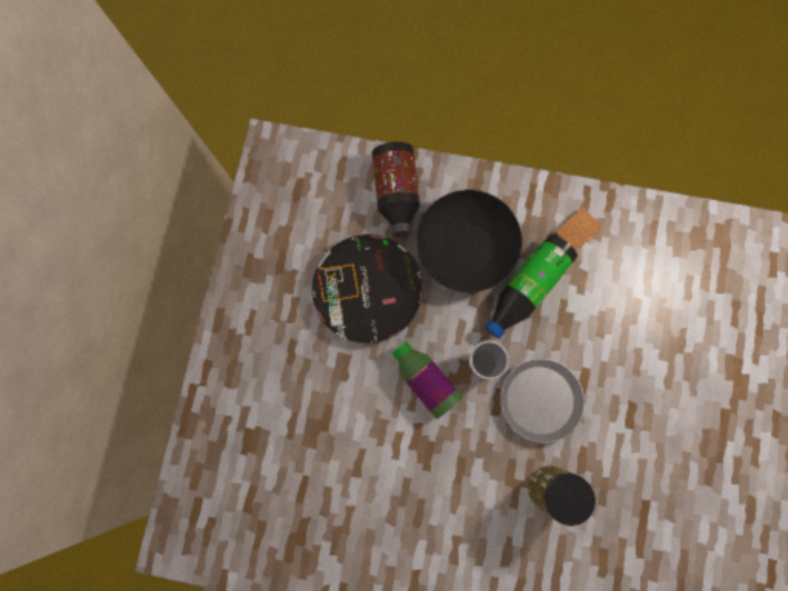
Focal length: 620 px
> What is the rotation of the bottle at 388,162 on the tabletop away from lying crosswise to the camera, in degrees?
84
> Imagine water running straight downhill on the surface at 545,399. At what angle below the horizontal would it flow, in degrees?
0
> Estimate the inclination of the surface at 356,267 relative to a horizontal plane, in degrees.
1
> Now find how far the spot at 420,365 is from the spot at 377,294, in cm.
14
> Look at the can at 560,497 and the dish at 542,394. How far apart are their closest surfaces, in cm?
3
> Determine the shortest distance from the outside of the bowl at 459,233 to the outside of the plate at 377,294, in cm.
1
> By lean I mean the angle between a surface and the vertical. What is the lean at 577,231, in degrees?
90
